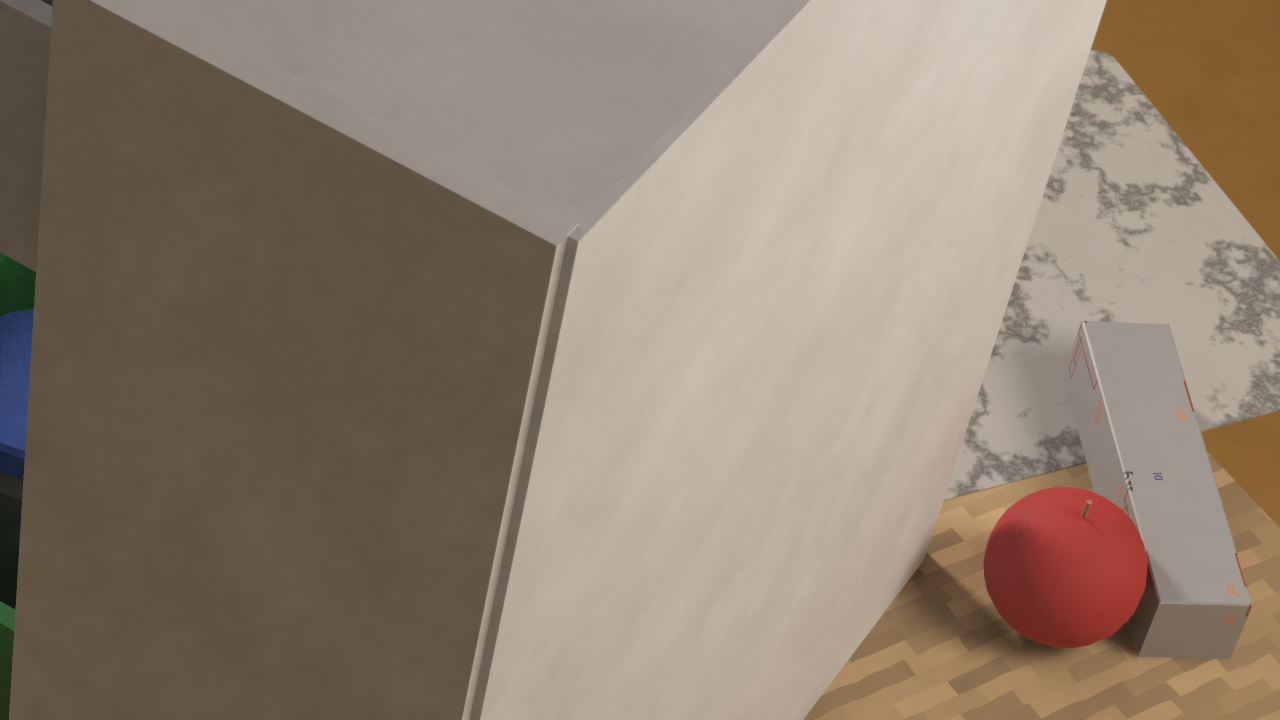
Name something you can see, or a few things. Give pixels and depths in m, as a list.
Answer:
- box (1159,486): 1.694 m

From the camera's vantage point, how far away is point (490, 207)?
3.214 feet

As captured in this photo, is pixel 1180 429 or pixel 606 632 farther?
pixel 1180 429

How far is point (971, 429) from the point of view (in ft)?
5.765

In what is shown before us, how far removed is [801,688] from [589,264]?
23.83 inches

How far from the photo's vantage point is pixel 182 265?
3.474 ft

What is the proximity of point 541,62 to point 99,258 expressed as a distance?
0.502 feet

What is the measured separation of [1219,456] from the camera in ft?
8.924

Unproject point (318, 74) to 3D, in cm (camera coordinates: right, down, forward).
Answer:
(-9.0, -8.0, 100.7)

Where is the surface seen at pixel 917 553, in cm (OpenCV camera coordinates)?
(12.9, 9.0, 166.7)

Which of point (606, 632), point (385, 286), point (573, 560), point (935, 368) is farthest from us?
point (935, 368)

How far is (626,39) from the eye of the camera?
104.0cm

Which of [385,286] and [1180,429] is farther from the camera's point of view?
[1180,429]

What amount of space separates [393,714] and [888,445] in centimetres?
40.6

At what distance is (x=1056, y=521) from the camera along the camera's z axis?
162.8 centimetres

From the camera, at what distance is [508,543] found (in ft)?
3.491

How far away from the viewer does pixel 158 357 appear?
1089mm

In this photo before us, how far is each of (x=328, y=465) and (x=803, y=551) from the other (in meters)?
0.395
